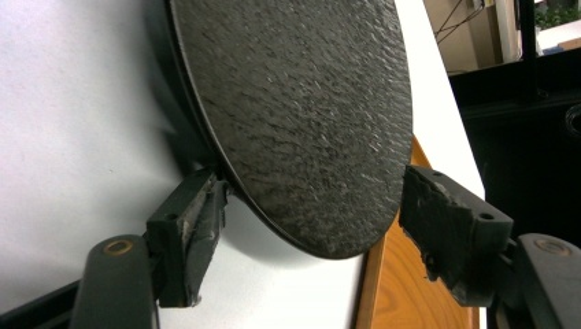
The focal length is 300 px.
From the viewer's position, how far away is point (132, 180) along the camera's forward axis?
0.327 ft

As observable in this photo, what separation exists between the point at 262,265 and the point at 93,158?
84mm

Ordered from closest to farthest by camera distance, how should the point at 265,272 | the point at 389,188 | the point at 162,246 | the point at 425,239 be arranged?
the point at 162,246 → the point at 425,239 → the point at 265,272 → the point at 389,188

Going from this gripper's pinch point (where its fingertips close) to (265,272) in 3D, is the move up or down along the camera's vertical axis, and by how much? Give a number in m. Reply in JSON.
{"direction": "down", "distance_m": 0.043}

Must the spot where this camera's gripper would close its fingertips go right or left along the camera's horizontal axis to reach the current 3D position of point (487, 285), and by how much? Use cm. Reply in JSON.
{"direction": "right", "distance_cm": 3.8}

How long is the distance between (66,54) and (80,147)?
2.8 cm

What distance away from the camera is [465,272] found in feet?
0.235

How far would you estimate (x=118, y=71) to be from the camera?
9.9 centimetres

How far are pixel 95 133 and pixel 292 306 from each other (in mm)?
120

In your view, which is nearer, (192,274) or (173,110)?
(192,274)

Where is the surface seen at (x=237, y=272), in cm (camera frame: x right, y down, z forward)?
(-2.3, 4.6, 12.8)

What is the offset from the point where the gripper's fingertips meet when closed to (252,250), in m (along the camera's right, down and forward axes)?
(-0.027, 0.032, 0.022)

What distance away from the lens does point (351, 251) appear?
6.19 inches

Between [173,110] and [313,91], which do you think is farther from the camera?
[313,91]

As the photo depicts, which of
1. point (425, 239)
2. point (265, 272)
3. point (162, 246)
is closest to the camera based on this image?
point (162, 246)

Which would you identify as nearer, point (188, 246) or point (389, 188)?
point (188, 246)

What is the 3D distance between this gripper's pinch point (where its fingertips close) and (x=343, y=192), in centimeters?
5.1

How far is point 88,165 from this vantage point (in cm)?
9.0

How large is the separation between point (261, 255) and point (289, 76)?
0.086 metres

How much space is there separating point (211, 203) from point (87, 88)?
5.4cm

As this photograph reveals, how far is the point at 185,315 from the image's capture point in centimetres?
10.7

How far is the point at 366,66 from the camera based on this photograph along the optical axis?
0.652 ft

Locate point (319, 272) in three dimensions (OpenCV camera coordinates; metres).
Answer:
(0.017, 0.063, 0.174)

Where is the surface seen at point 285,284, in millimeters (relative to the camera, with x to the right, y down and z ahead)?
(-3, 61, 150)

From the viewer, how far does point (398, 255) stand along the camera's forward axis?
25.9cm

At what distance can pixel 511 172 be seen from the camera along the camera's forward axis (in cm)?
109.3

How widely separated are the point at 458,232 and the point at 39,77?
11.9cm
